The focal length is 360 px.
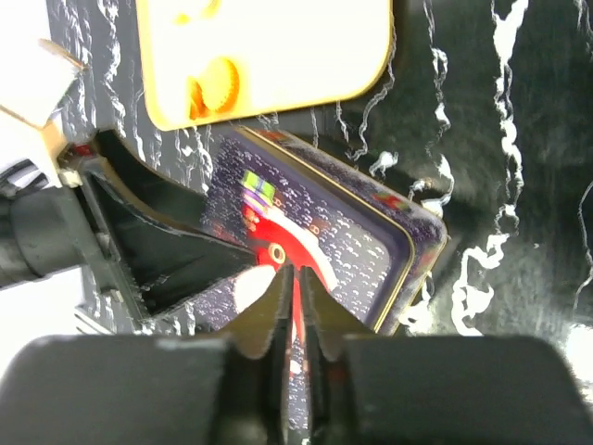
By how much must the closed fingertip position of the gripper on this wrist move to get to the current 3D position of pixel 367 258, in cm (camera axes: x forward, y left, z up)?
(4.5, -3.8, 0.2)

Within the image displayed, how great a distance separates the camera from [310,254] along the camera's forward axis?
222 mm

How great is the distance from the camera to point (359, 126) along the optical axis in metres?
0.264

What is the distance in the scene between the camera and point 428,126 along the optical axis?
23.3 cm

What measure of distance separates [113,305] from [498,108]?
2.083 ft

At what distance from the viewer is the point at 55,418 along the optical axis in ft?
0.097

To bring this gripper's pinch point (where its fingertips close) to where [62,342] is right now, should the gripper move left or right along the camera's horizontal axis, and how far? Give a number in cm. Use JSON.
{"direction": "left", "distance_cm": 2.1}

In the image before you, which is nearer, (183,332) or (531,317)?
(531,317)

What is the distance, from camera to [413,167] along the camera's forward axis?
243 millimetres

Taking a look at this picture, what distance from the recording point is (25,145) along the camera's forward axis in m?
0.195

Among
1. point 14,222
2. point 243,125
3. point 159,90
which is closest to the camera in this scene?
point 14,222

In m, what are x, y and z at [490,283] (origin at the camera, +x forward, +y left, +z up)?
(0.222, -0.117, -0.035)

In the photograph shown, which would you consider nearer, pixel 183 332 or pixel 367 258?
pixel 367 258

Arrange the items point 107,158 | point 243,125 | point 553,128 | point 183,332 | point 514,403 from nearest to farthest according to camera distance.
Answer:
point 514,403, point 553,128, point 107,158, point 243,125, point 183,332

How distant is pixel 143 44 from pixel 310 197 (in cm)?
33.7

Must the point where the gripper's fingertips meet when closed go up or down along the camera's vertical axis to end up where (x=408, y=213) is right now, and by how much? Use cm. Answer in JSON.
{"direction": "up", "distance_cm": 2.7}

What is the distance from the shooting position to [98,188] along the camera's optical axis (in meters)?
0.195

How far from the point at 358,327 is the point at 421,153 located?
18.1 centimetres

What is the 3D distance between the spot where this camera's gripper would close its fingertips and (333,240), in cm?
6.4

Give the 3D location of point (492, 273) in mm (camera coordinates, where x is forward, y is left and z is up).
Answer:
(221, -118, -29)

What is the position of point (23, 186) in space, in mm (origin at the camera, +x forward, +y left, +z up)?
(224, 173, 25)

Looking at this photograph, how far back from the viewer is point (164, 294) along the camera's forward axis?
9.19 inches

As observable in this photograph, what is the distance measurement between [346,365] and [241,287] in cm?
24.2

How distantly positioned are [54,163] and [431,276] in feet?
0.789

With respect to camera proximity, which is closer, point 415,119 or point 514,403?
point 514,403

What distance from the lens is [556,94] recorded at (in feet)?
0.615

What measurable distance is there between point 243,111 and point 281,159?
12.5cm
